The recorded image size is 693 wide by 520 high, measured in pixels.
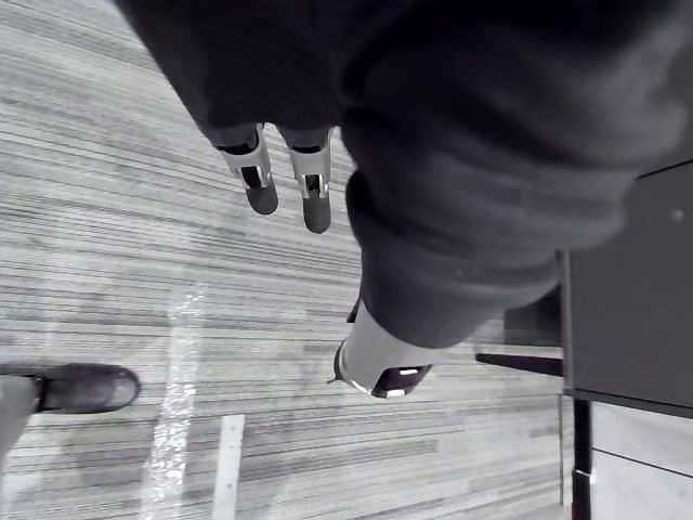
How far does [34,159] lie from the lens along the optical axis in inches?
18.50

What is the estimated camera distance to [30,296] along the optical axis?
0.451 m

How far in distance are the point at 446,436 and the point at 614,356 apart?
0.414 meters

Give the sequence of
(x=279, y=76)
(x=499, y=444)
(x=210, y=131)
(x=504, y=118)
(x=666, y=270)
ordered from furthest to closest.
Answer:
1. (x=499, y=444)
2. (x=666, y=270)
3. (x=210, y=131)
4. (x=279, y=76)
5. (x=504, y=118)

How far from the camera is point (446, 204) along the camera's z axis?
0.061m

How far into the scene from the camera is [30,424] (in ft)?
1.420

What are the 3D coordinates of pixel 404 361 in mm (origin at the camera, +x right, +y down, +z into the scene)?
(20, 35, 130)

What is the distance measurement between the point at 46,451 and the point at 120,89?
551 mm

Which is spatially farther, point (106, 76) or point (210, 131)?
point (106, 76)

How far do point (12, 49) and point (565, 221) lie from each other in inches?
29.62

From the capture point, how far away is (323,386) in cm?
64.7

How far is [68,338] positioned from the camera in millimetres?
468

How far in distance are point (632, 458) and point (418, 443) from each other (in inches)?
23.71

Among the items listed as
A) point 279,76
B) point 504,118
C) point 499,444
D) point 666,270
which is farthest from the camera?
point 499,444

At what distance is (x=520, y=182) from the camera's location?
5.4 cm

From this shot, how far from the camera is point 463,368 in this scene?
0.846m

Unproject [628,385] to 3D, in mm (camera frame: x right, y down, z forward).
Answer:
(427, 176, 512)

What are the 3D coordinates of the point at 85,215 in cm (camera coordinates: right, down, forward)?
(-40.6, -8.6, 49.4)

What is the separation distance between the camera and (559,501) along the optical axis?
0.989 meters

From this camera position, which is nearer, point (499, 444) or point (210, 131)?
point (210, 131)

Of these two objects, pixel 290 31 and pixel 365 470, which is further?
pixel 365 470

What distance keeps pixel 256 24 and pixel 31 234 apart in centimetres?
59.3

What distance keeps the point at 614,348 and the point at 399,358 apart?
58.0cm
